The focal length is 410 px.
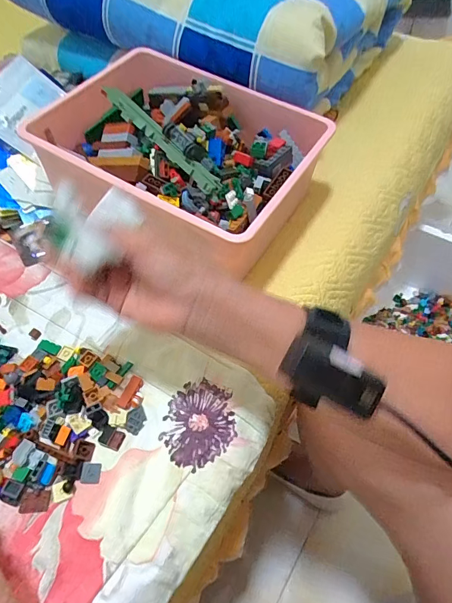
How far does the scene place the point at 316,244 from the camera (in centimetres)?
52.6

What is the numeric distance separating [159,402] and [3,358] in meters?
0.17

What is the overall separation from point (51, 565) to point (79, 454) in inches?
3.33

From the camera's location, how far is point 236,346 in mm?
320

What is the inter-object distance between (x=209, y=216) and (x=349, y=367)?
243mm

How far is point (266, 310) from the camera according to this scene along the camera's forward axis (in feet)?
1.04

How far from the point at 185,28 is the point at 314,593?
88.3cm

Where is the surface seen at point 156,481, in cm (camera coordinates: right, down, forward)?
(-6.0, 15.6, 35.5)

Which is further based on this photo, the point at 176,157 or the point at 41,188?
the point at 41,188

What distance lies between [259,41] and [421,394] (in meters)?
0.49

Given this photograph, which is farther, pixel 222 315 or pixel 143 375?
pixel 143 375

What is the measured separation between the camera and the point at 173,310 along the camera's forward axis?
313 mm

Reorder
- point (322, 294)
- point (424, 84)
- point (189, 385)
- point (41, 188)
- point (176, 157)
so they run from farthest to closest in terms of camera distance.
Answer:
point (424, 84) → point (41, 188) → point (322, 294) → point (176, 157) → point (189, 385)

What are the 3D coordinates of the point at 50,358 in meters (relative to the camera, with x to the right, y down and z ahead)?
(-0.182, 0.059, 0.426)

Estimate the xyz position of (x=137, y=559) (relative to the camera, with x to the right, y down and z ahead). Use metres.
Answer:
(-0.070, 0.206, 0.327)

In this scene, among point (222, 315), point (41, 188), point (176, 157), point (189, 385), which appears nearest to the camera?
point (222, 315)

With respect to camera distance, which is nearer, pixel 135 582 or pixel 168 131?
pixel 135 582

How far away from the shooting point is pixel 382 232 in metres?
0.59

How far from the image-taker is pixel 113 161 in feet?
1.60

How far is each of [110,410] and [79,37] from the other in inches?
23.27

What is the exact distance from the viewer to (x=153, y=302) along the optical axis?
1.039 feet

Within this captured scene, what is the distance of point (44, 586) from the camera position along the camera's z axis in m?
0.31

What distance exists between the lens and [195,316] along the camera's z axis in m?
0.31
